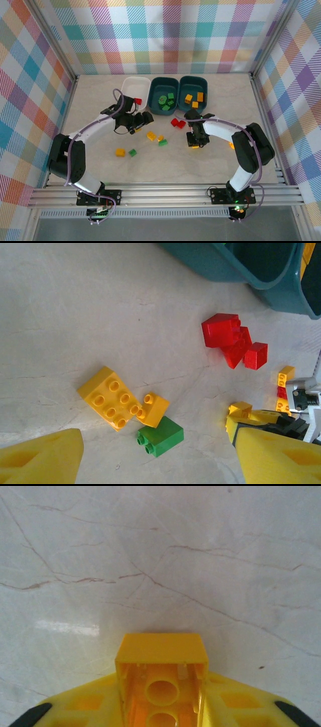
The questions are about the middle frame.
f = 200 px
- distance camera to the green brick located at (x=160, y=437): 20 cm
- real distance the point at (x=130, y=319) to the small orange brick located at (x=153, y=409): 9 cm
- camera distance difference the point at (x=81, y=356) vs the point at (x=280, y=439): 8 cm
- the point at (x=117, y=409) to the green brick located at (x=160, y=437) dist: 6 cm
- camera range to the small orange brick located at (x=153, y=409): 20 cm
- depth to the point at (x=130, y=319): 18 cm
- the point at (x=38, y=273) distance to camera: 13 cm
